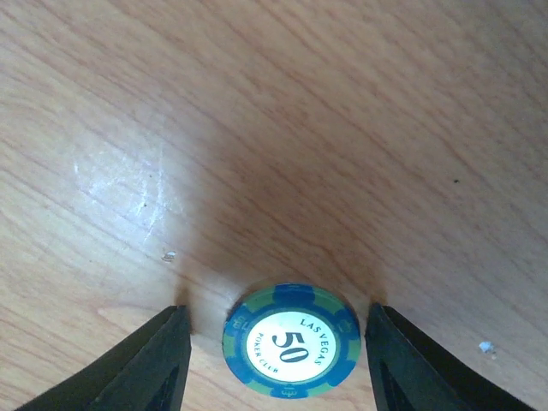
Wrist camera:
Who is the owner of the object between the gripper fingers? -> The owner of the object cannot be determined from the photo.
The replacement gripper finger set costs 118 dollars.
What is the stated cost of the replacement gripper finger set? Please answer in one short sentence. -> The replacement gripper finger set costs 118 dollars.
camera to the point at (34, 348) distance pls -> around 10.2 cm
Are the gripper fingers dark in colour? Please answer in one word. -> Yes
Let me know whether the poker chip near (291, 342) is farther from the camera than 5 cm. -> yes
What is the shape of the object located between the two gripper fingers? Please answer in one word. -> Round
